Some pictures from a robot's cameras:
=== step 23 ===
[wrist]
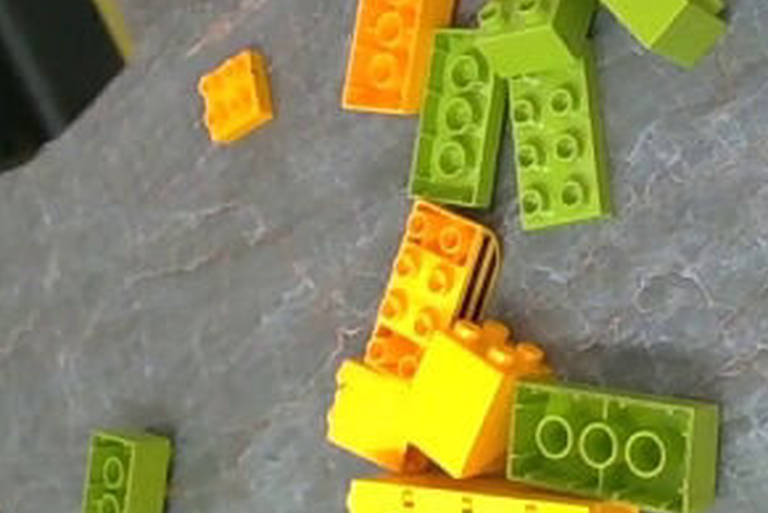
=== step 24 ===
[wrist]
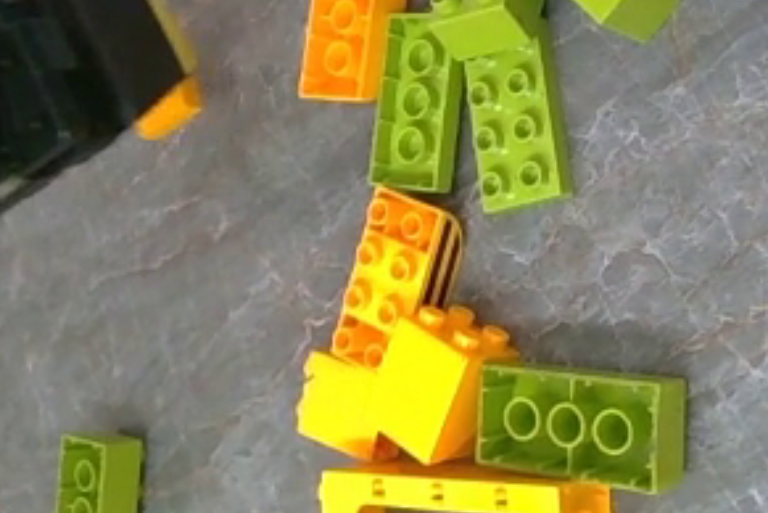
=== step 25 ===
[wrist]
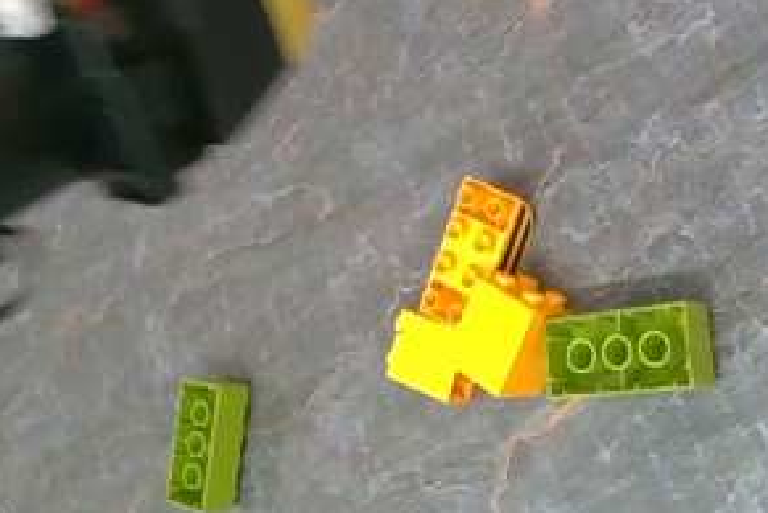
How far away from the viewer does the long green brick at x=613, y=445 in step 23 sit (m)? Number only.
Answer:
0.313
